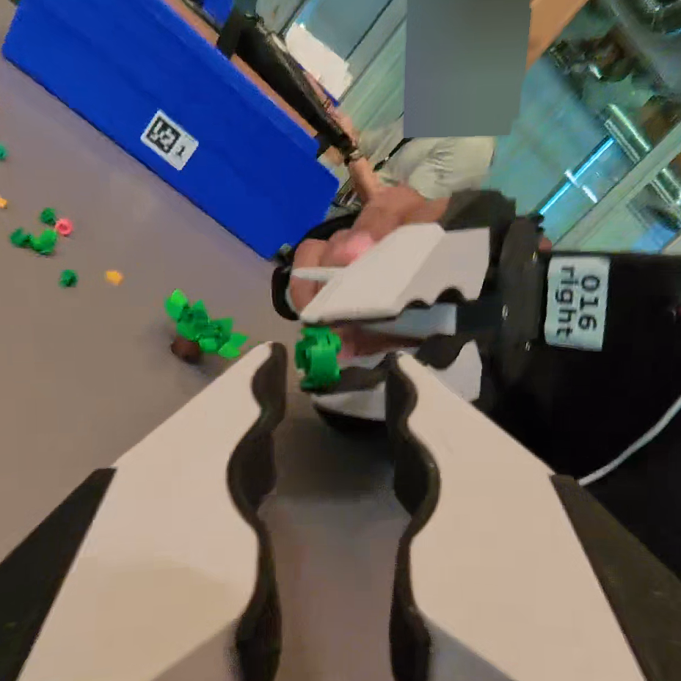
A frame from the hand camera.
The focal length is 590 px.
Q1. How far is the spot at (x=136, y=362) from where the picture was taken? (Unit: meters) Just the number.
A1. 0.286

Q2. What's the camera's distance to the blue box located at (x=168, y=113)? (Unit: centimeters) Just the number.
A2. 52.6

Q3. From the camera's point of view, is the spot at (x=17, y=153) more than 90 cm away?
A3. no

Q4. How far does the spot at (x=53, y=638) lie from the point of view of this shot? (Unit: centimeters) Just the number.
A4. 6.5

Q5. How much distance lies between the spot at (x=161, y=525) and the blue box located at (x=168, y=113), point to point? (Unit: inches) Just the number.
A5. 19.9

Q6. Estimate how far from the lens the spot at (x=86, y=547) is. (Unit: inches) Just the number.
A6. 3.1

